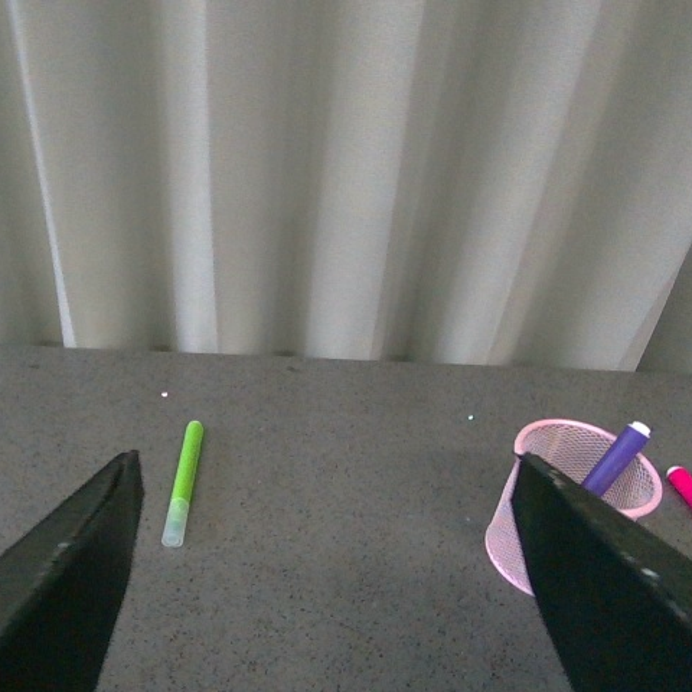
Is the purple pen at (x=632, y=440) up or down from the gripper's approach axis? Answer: Move the gripper down.
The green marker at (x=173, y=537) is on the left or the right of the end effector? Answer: Should be left.
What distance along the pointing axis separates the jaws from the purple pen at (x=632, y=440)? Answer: 0.223 metres forward.
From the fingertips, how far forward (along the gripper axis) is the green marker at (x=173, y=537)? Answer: Roughly 0.221 metres.
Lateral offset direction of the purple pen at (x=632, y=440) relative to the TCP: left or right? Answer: Right, that's it.
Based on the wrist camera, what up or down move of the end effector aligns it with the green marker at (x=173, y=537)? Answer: 0.258 metres down relative to the gripper axis.
